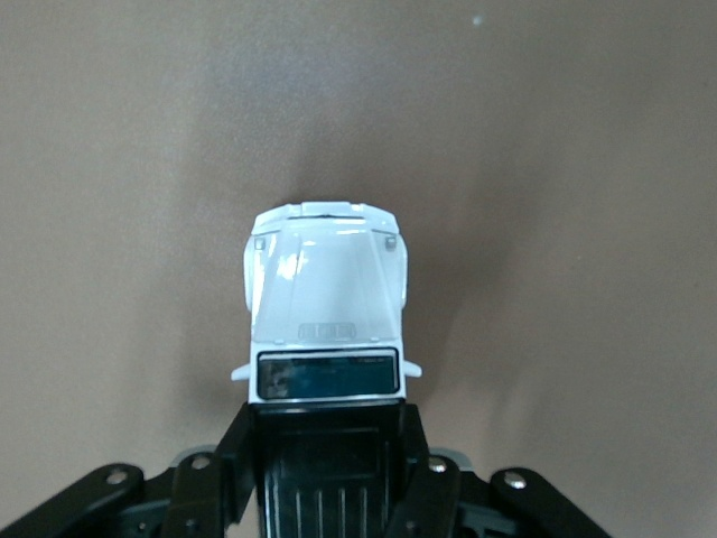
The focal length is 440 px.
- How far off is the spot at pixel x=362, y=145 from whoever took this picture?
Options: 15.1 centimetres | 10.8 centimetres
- 15.1 centimetres
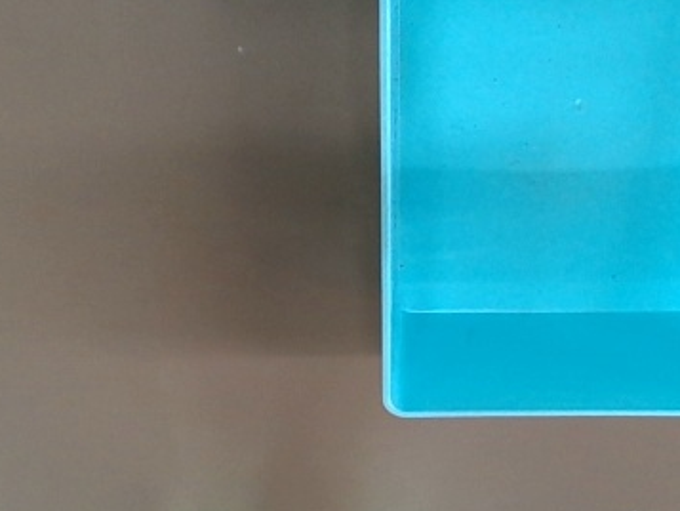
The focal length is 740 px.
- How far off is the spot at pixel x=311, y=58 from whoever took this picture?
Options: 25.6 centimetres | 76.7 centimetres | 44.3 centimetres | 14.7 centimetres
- 44.3 centimetres
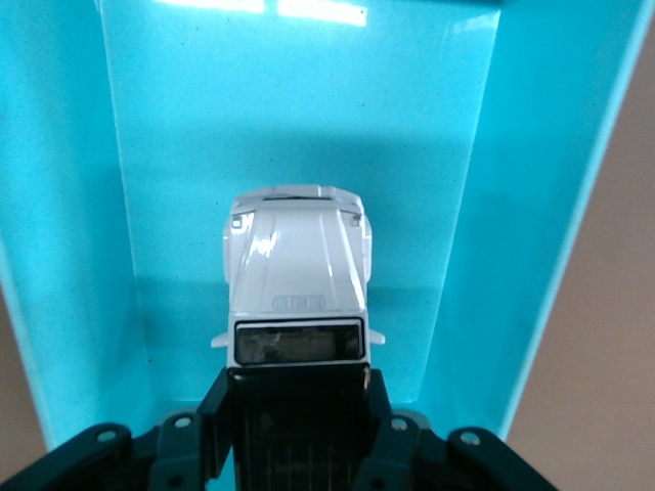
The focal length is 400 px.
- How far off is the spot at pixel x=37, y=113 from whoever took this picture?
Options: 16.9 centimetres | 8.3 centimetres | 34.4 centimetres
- 16.9 centimetres
